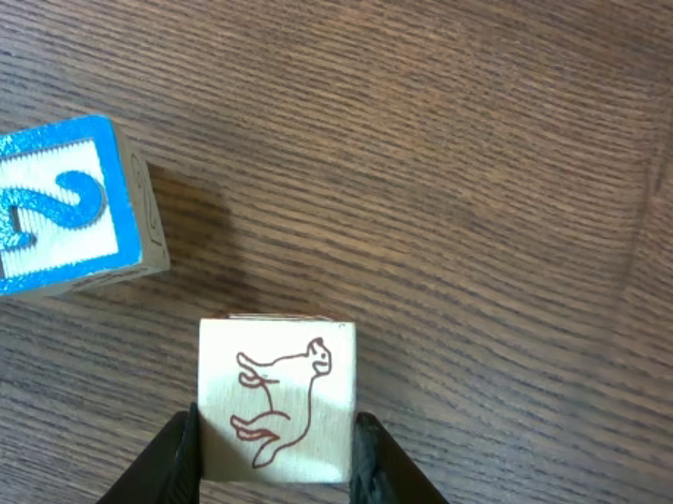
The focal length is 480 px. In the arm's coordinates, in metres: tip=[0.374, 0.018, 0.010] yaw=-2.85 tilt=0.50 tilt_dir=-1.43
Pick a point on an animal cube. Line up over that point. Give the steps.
Animal cube: pixel (274, 372)
Spot straight below the gripper: (275, 437)
Error right in the image ≈ -0.001 m
Error up in the image ≈ 0.014 m
Image right, in the arm's axes = (cos(yaw), sin(yaw)) = (cos(-2.85), sin(-2.85)) = (-0.958, -0.287)
Image up, in the arm's axes = (-sin(yaw), cos(yaw)) = (0.287, -0.958)
Move = error right · image right + error up · image up = -0.001 · (-0.958, -0.287) + 0.014 · (0.287, -0.958) = (0.005, -0.013) m
New position = tip + move = (0.374, 0.018) + (0.005, -0.013) = (0.379, 0.005) m
Length of the move = √(0.005² + (-0.013)²) = 0.014 m
Lined up to begin with (within 0.02 m)? 0.014 < 0.02, so yes
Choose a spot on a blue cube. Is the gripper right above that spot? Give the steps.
Blue cube: pixel (53, 205)
Spot straight below the gripper: (275, 437)
Error right in the image ≈ -0.042 m
Error up in the image ≈ 0.045 m
Image right, in the arm's axes = (cos(yaw), sin(yaw)) = (cos(-2.85), sin(-2.85)) = (-0.958, -0.287)
Image up, in the arm's axes = (-sin(yaw), cos(yaw)) = (0.287, -0.958)
Move = error right · image right + error up · image up = -0.042 · (-0.958, -0.287) + 0.045 · (0.287, -0.958) = (0.053, -0.031) m
New position = tip + move = (0.374, 0.018) + (0.053, -0.031) = (0.427, -0.013) m
Length of the move = √(0.053² + (-0.031)²) = 0.061 m
Lined up (within 0.02 m)? 0.061 ≥ 0.02, so no
